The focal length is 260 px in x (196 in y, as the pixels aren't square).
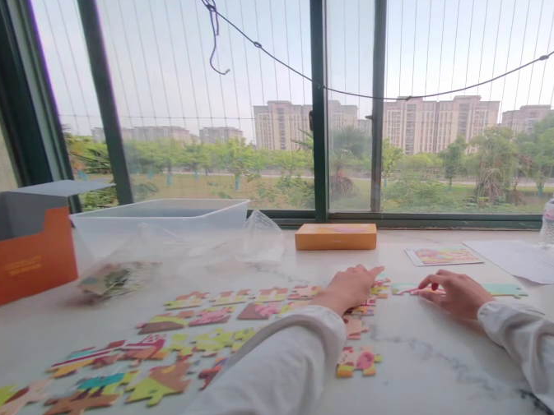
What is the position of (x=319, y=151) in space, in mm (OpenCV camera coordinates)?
(132, -245, 878)

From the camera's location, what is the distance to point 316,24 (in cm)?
75.7

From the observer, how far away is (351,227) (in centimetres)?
78.6

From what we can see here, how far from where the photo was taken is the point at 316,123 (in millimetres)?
850

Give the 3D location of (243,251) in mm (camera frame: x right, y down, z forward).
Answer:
(-71, 142, 730)

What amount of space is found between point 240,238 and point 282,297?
278 mm

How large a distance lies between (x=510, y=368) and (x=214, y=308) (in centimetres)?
46.2

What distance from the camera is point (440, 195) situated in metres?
4.558

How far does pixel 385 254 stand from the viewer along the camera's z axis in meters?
0.660

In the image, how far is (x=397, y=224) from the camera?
88.9 cm

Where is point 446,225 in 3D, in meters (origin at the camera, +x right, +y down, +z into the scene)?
(0.595, 0.097, 0.827)

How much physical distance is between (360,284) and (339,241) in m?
0.289

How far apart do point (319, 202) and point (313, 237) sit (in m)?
0.239

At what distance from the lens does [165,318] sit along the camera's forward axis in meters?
0.528

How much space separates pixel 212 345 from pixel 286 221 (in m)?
0.611

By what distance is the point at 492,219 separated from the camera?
75.8cm

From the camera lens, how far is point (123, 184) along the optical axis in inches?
48.70
